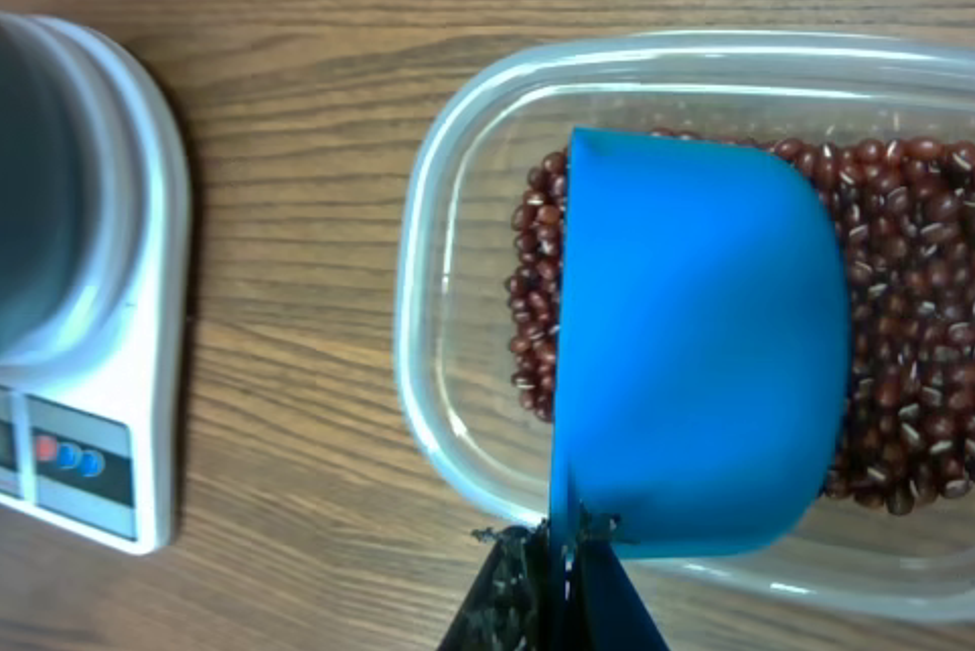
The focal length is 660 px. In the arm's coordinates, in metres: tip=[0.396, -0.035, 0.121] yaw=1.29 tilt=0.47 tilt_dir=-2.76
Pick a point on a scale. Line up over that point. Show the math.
Scale: pixel (51, 426)
Going straight down, the gripper lands at: (687, 407)
Error right in the picture ≈ -0.276 m
Error up in the picture ≈ -0.024 m
Picture right, in the arm's axes = (cos(yaw), sin(yaw)) = (cos(1.29), sin(1.29)) = (0.277, 0.961)
Picture up, in the arm's axes = (-sin(yaw), cos(yaw)) = (-0.961, 0.277)
Move = error right · picture right + error up · picture up = -0.276 · (0.277, 0.961) + (-0.024) · (-0.961, 0.277) = (-0.053, -0.272) m
Target = tip + move = (0.396, -0.035) + (-0.053, -0.272) = (0.343, -0.307) m
Distance to move = √((-0.053)² + (-0.272)²) = 0.277 m
Lined up before moving (within 0.02 m)? 0.277 ≥ 0.02, so no
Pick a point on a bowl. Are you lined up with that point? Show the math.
Bowl: pixel (763, 96)
Going straight down, the gripper lands at: (687, 407)
Error right in the picture ≈ 0.024 m
Error up in the picture ≈ 0.083 m
Picture right, in the arm's axes = (cos(yaw), sin(yaw)) = (cos(1.29), sin(1.29)) = (0.277, 0.961)
Picture up, in the arm's axes = (-sin(yaw), cos(yaw)) = (-0.961, 0.277)
Move = error right · picture right + error up · picture up = 0.024 · (0.277, 0.961) + 0.083 · (-0.961, 0.277) = (-0.073, 0.046) m
Target = tip + move = (0.396, -0.035) + (-0.073, 0.046) = (0.323, 0.011) m
Distance to move = √((-0.073)² + 0.046²) = 0.086 m
Lined up (within 0.02 m)? 0.086 ≥ 0.02, so no
